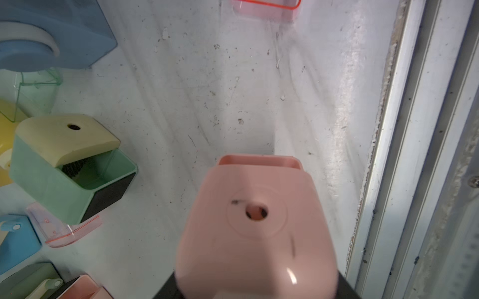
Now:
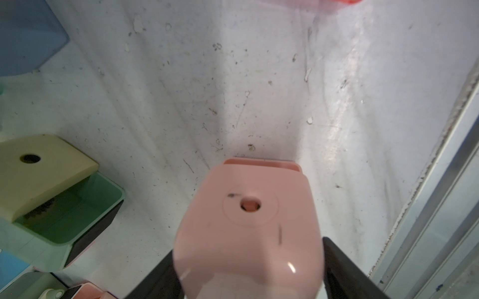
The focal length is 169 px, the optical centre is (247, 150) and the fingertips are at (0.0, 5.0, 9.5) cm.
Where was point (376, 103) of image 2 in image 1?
[328, 81]
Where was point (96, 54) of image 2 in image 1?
[134, 54]
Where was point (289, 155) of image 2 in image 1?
[270, 127]
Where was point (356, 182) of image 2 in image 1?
[324, 148]
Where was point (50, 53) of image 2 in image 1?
[102, 54]
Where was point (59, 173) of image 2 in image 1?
[92, 140]
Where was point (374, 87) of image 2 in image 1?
[325, 70]
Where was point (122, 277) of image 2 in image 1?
[121, 266]
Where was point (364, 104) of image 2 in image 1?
[320, 83]
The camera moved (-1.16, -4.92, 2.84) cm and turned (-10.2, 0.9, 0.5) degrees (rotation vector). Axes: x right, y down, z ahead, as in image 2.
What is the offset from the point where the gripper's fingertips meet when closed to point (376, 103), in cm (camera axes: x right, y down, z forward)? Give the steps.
Match in image 1: (328, 81)
Lens distortion: small
Corrected for the turn = (328, 81) rotated by (10.2, -0.9, -0.5) degrees = (332, 43)
Parallax in y = 43 − 103 = -60 px
Pixels from centre = 43 − 150 = -107 px
Depth = (focal length × move down − pixels from centre × move ahead) / parallax = (169 × (-4.92) − (-107) × 2.84) / (-60) = (-831.48 − (-303.88)) / (-60) = -527.6 / (-60) = 8.8 cm
Right of the camera = (x − centre x) × depth / focal length = (376 − 247) × 8.8 / 169 = 6.7 cm
Down from the camera = (y − centre y) × depth / focal length = (103 − 150) × 8.8 / 169 = -2.4 cm
From the fingertips = (right, down, depth) − fingertips = (6.7, -2.4, 8.8) − (0.0, 5.0, 9.5) = (6.7, -7.4, -0.7) cm
Between the fingers? no
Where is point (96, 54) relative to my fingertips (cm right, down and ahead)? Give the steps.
Match in image 1: (134, 54)
Lens distortion: small
Corrected for the turn = (134, 54) rotated by (10.2, -0.9, -0.5) degrees = (114, 9)
Parallax in y = 9 − 54 = -45 px
Pixels from centre = 9 − 150 = -141 px
Depth = (focal length × move down − pixels from centre × move ahead) / parallax = (169 × (-4.92) − (-141) × 2.84) / (-45) = (-831.48 − (-400.44)) / (-45) = -431.04 / (-45) = 9.6 cm
Right of the camera ≈ -8.6 cm
Down from the camera ≈ -5.1 cm
From the fingertips = (right, down, depth) − fingertips = (-8.6, -5.1, 9.6) − (0.0, 5.0, 9.5) = (-8.6, -10.1, 0.1) cm
Between the fingers? no
